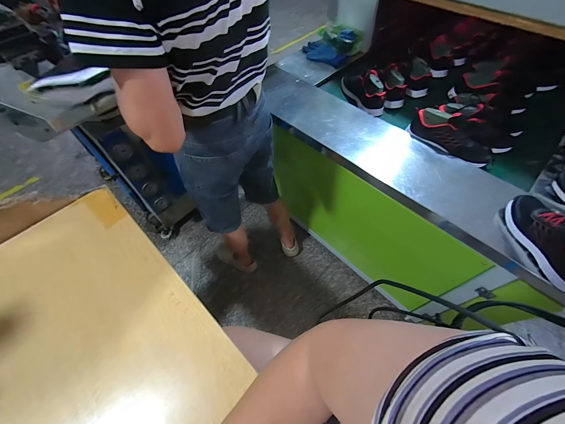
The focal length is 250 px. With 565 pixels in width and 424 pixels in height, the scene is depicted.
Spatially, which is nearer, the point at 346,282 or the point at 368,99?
the point at 368,99

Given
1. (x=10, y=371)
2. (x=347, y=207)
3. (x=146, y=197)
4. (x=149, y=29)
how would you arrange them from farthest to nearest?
(x=146, y=197) > (x=347, y=207) > (x=10, y=371) > (x=149, y=29)

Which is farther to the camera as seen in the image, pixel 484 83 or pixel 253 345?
pixel 484 83

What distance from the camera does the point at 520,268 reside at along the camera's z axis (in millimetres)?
607

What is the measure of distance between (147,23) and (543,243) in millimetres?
872

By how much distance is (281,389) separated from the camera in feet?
1.021

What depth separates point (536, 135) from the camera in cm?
104.3

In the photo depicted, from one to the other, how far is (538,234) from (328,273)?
860mm

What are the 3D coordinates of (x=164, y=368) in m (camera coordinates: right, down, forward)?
(-0.220, 0.291, 0.473)

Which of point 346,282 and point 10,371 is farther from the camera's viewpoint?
point 346,282

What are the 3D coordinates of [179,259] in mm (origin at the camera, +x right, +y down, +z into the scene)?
(-576, 262, 1409)

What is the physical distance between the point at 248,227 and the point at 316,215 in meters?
0.485

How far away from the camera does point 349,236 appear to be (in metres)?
1.193

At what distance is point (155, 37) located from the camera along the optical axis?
0.342 meters

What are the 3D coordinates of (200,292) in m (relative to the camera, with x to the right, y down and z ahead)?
(-0.424, 0.417, 1.315)

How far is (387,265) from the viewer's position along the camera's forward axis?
43.67 inches

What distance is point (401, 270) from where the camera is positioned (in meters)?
1.058

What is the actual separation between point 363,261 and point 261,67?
0.954 m

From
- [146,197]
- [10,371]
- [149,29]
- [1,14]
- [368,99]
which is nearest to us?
[149,29]

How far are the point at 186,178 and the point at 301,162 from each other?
52.3cm

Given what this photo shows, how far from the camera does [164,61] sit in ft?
1.247

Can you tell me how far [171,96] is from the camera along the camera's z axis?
0.404m

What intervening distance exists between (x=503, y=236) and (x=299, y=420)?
68.3 cm
